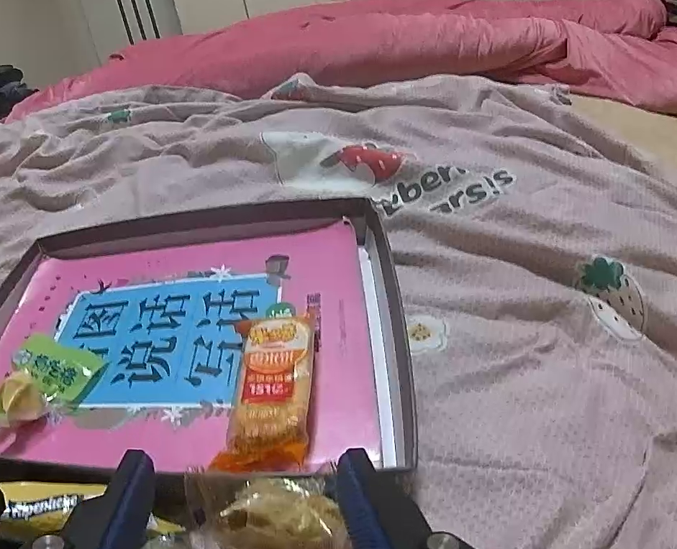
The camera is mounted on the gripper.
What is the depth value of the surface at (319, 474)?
166 millimetres from the camera.
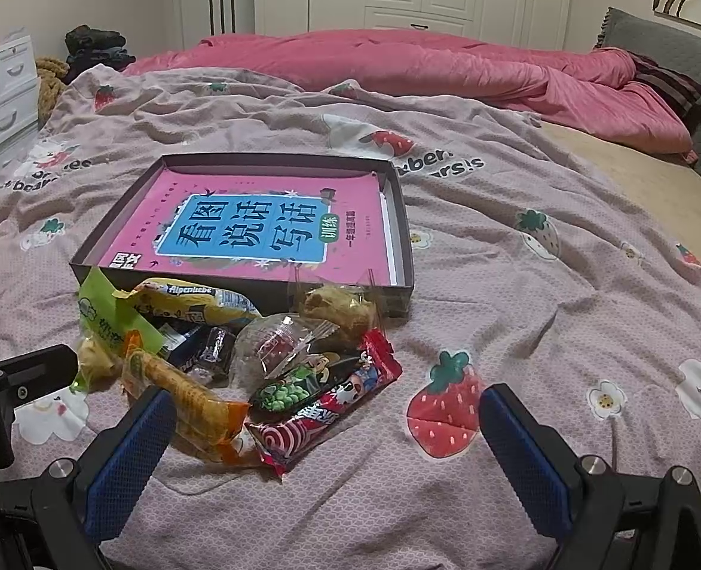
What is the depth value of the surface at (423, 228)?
384 millimetres from the camera.
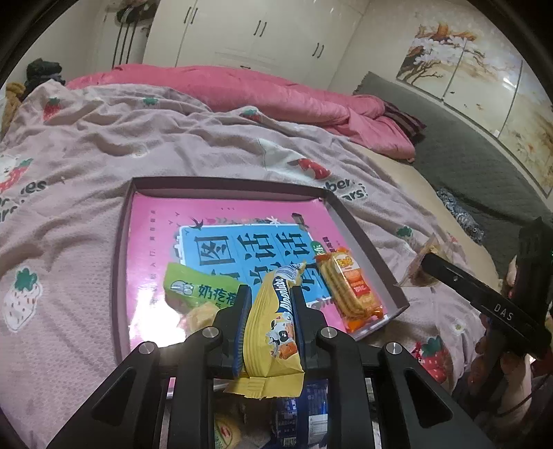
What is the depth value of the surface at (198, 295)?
162 millimetres from the camera.
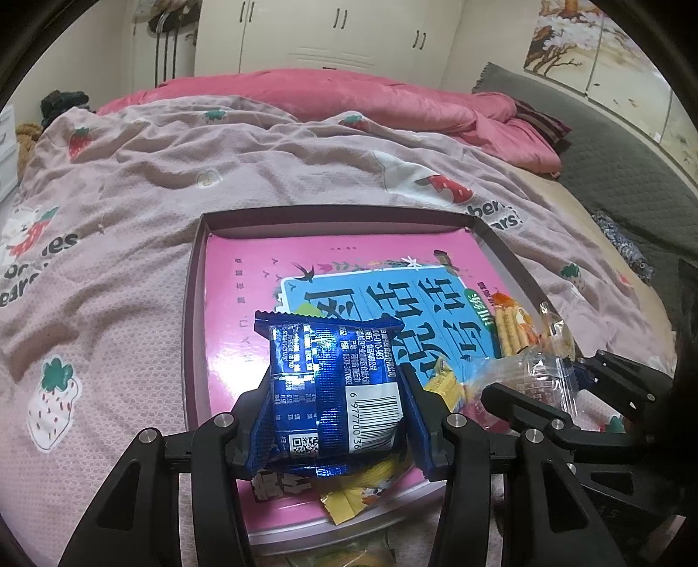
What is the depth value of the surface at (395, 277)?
228 millimetres from the camera.
